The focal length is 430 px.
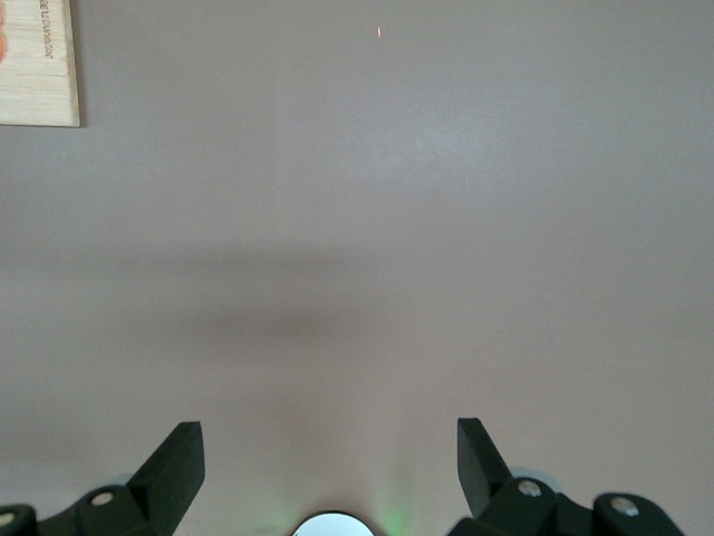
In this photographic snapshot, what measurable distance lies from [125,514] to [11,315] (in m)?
0.741

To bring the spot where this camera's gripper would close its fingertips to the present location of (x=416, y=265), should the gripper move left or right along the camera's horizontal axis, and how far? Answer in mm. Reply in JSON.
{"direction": "right", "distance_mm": 94}

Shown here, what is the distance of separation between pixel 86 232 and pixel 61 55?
0.242m

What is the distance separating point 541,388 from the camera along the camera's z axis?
0.665 metres

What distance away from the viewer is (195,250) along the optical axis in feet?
2.088

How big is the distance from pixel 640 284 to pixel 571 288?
0.102m

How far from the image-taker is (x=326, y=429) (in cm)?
68.6

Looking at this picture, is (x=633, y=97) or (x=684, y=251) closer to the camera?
(x=633, y=97)

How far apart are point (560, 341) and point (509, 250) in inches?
6.42

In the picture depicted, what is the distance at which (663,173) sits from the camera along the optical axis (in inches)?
23.70

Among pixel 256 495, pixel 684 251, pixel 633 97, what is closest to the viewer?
pixel 633 97

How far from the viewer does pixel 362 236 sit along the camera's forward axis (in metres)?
0.628

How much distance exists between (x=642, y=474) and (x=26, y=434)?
1.002m

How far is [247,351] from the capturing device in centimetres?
66.4

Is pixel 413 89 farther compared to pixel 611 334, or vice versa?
pixel 611 334

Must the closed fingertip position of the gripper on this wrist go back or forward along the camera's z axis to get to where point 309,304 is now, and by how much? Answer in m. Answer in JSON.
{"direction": "forward", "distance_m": 0.484}

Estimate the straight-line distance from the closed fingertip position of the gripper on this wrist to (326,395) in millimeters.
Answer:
532

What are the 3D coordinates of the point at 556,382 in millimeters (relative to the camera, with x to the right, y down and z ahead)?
(303, 174, 663)

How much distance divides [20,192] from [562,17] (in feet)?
2.622

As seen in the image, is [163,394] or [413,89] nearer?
[413,89]

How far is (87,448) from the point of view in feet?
2.301

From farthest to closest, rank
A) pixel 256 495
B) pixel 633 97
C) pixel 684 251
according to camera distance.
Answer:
pixel 256 495
pixel 684 251
pixel 633 97

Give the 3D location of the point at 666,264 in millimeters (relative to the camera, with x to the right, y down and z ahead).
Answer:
(449, -8, 625)

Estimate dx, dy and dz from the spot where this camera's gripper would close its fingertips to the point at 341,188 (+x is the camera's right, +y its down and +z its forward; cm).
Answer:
(-1.5, -17.6, 45.2)

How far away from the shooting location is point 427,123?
59.6 centimetres

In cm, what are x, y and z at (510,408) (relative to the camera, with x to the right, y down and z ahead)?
(23.6, 21.7, 67.3)

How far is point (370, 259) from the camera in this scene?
2.079ft
